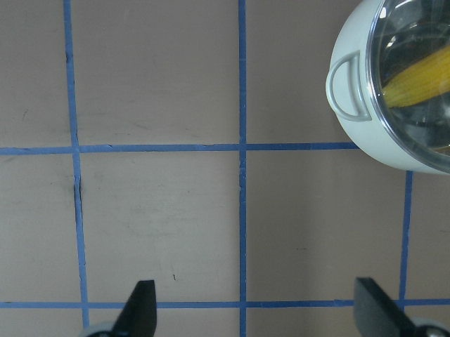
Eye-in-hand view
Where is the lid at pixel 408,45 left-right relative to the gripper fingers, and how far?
215mm right
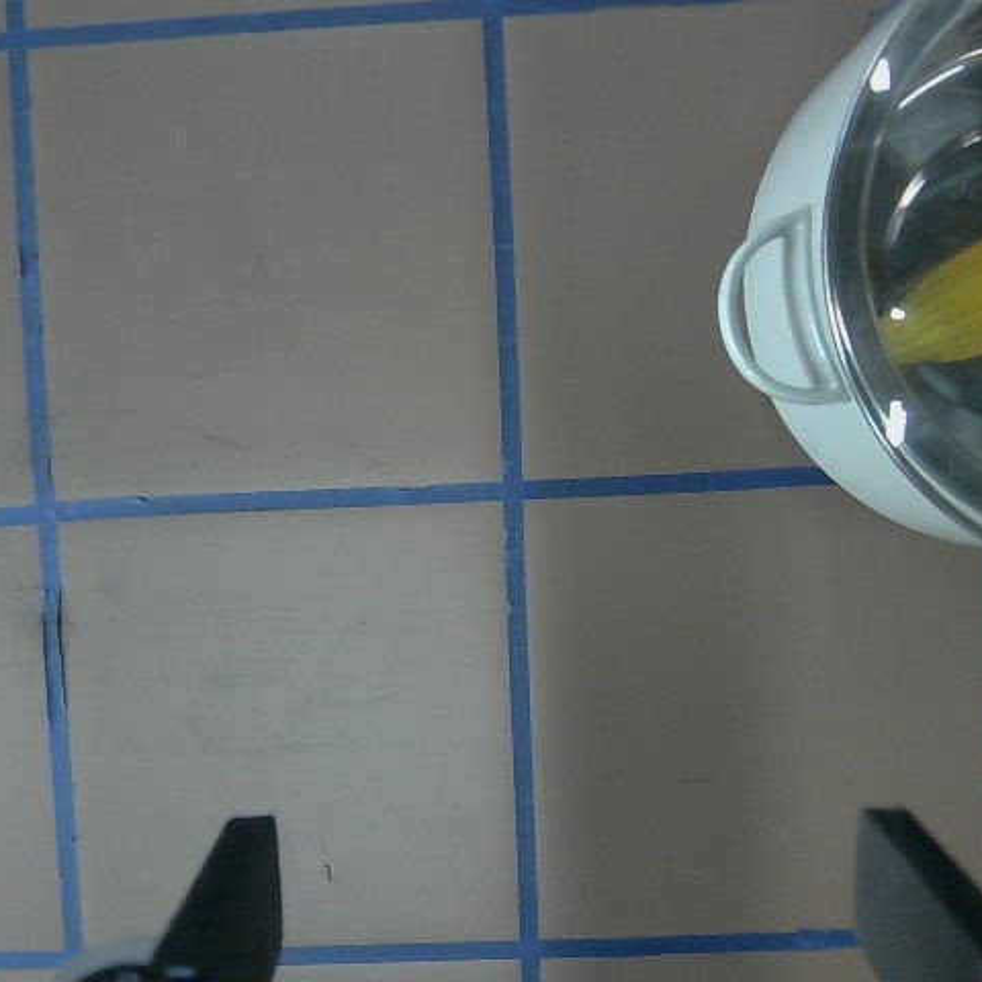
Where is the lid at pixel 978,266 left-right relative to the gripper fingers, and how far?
186mm right
